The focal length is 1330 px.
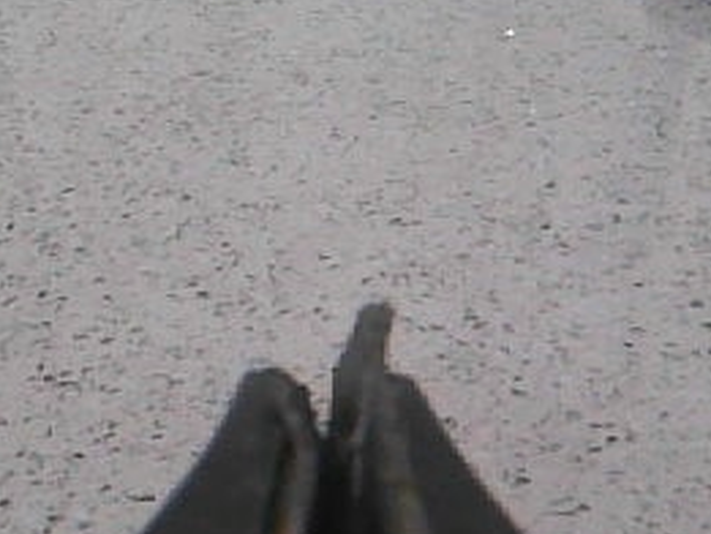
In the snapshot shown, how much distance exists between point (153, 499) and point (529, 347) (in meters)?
0.079

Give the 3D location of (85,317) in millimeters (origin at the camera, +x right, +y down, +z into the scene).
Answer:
(-53, 10, 266)

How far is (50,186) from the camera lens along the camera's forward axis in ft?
1.020

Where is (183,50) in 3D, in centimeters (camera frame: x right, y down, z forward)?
(-5.0, -6.2, 38.1)

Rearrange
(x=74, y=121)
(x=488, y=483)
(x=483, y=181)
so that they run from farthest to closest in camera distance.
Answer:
(x=74, y=121)
(x=483, y=181)
(x=488, y=483)

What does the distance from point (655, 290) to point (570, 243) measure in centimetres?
2.3

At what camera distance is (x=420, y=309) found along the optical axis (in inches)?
10.58

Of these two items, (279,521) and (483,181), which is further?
(483,181)

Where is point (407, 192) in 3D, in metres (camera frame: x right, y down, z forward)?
(0.012, -0.017, 0.310)

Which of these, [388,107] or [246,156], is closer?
[246,156]

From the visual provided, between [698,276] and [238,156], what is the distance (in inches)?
4.47

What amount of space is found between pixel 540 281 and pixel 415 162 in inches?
2.31

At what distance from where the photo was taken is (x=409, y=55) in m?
0.378

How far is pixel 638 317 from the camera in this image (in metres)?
0.267

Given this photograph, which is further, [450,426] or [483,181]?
[483,181]

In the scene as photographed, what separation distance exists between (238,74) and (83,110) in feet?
0.148

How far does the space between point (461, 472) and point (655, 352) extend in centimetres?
16.5

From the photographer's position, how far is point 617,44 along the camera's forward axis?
0.388 meters

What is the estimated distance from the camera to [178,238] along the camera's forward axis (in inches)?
11.47

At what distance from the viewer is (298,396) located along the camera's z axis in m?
0.116

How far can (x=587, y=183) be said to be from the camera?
315 mm

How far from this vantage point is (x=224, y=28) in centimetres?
39.5

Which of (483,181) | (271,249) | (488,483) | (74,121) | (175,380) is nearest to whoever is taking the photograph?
(488,483)
